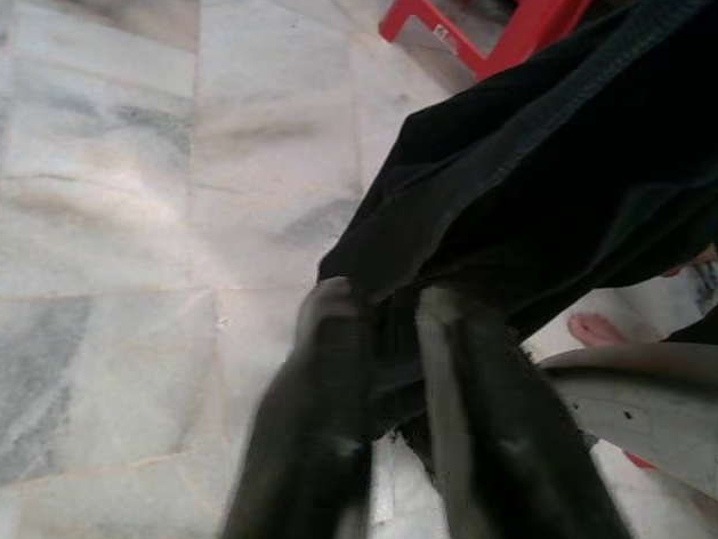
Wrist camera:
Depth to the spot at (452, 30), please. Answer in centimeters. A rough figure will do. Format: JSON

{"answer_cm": 99}

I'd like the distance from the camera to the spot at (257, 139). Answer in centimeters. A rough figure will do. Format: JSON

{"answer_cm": 88}

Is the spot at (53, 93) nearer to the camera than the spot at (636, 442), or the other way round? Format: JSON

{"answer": "spot at (636, 442)"}

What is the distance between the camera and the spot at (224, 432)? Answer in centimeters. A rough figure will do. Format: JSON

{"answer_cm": 67}

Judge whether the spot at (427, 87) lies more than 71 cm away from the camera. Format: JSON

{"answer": true}

